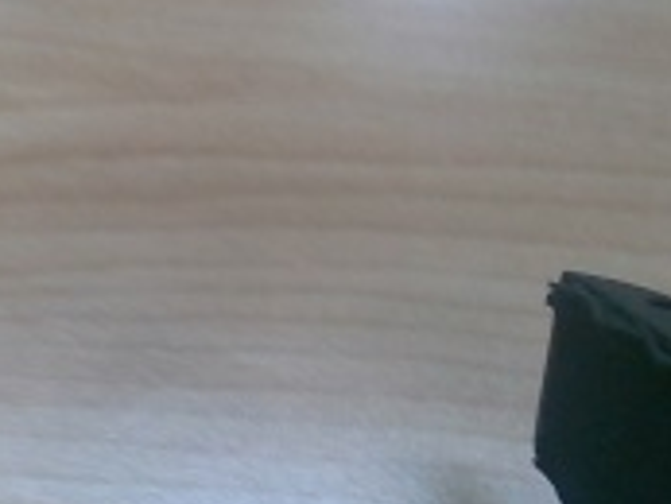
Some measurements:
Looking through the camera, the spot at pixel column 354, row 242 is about 148 millimeters away.
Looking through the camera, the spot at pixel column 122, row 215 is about 146 millimeters away.
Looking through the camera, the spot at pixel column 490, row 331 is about 141 millimeters away.
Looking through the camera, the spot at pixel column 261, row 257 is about 144 millimeters away.
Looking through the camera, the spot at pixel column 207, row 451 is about 123 millimeters away.
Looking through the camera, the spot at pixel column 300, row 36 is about 176 millimeters away.
